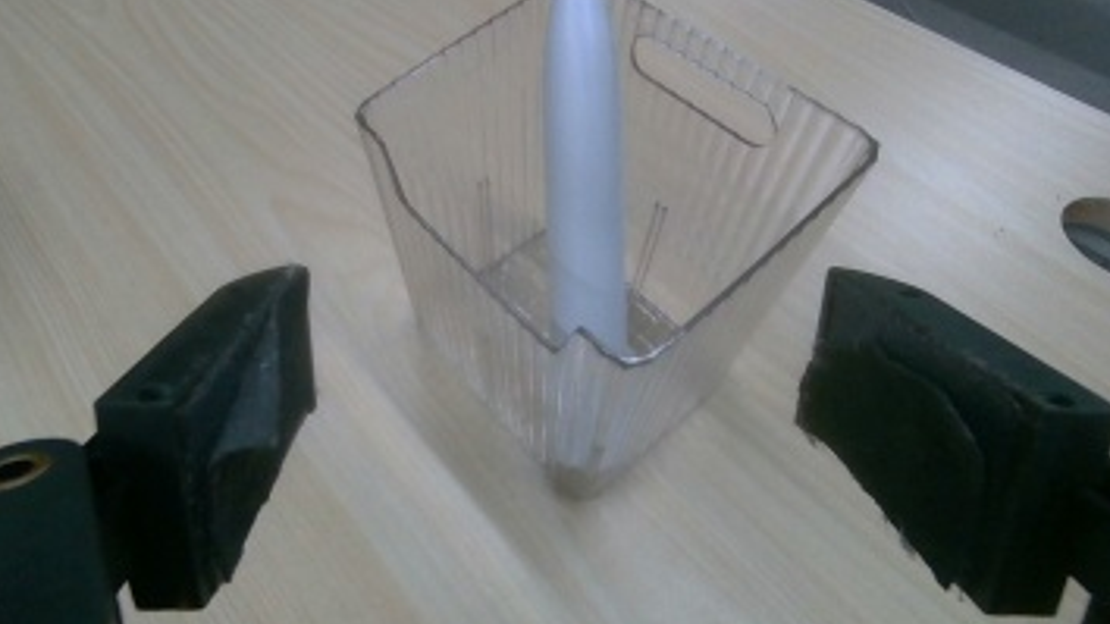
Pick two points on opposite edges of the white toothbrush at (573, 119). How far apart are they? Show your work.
Physical size ≈ 2.1 cm
Edge pixels: (548, 121), (620, 118)
Apparent size = sqrt((620 - 548)^2 + (121 - 118)^2) = 72 px
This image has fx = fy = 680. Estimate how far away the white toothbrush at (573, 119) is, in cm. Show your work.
Depth = focal length * physical size / apparent size = 680 * 2.1 / 72 = 19.8 cm
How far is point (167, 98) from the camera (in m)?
0.350
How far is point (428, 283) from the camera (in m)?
0.216
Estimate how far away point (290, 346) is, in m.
0.090
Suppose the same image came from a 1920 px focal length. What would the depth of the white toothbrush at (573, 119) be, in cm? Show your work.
Depth = focal length * physical size / apparent size = 1920 * 2.1 / 72 = 56.0 cm
